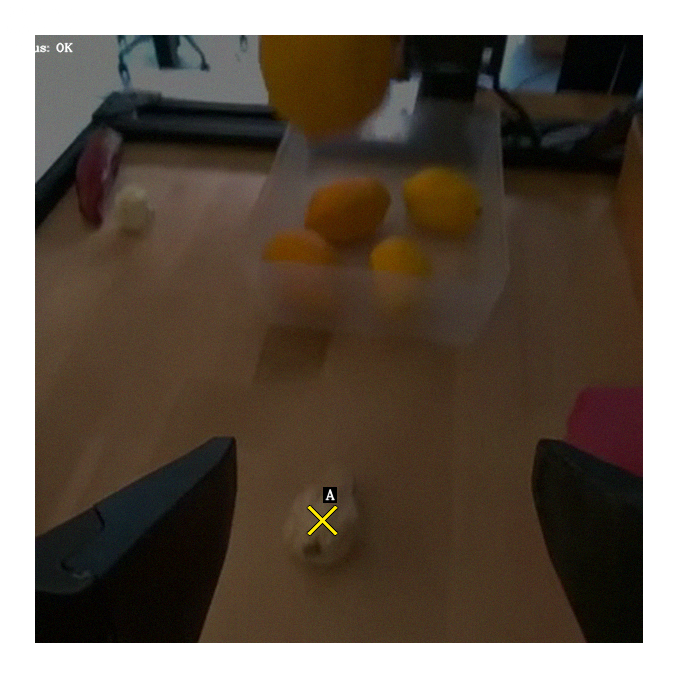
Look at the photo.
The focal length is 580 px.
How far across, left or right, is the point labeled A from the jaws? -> 18 mm left
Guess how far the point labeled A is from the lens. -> Approximately 298 mm
